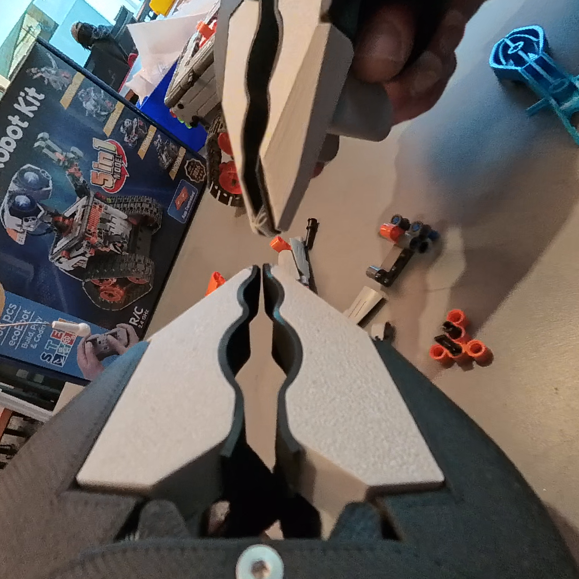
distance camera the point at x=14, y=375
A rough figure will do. Around 122 centimetres.
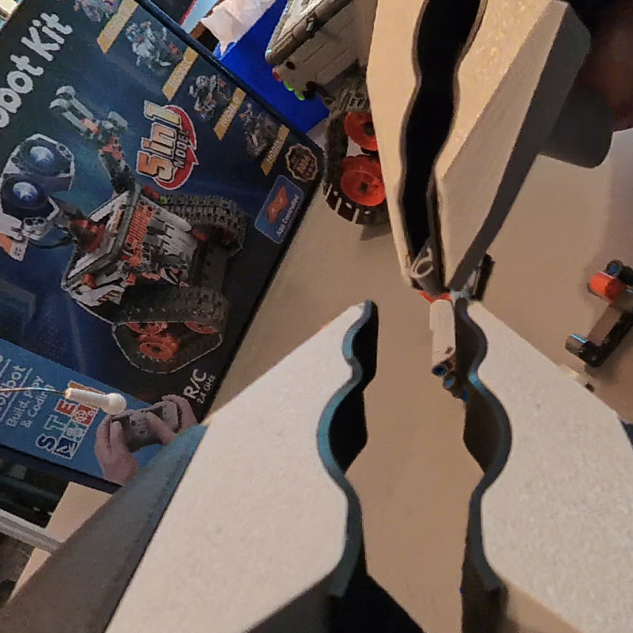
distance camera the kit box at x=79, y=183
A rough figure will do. Around 44 centimetres.
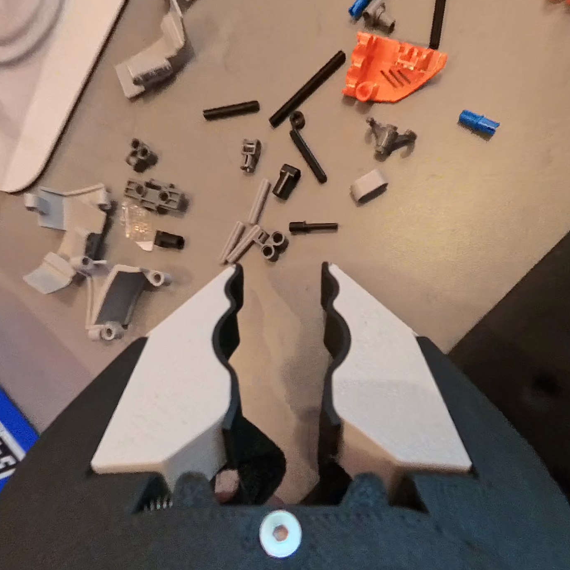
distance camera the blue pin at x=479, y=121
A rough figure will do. Around 14 centimetres.
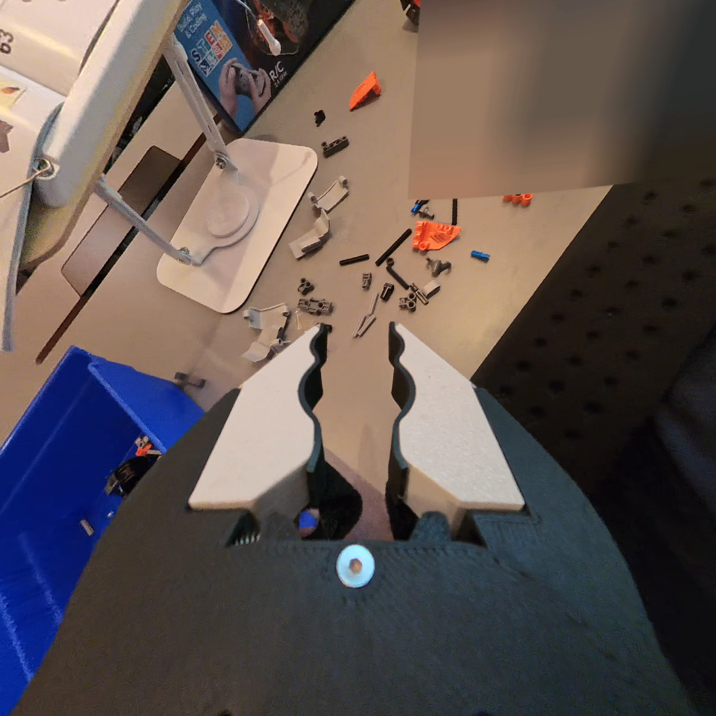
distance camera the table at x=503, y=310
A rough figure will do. Around 25 centimetres.
